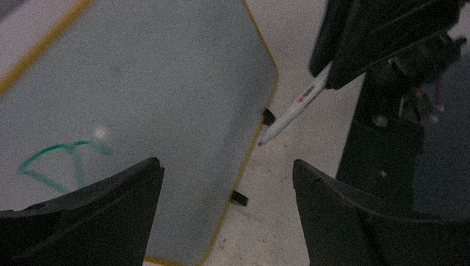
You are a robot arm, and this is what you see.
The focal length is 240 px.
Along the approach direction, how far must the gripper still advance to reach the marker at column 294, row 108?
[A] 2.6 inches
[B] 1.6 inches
[B]
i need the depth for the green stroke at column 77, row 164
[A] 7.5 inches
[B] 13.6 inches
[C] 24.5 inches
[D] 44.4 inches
[A]
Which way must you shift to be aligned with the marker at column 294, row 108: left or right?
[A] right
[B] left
[A]
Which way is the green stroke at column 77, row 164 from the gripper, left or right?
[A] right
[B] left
[B]
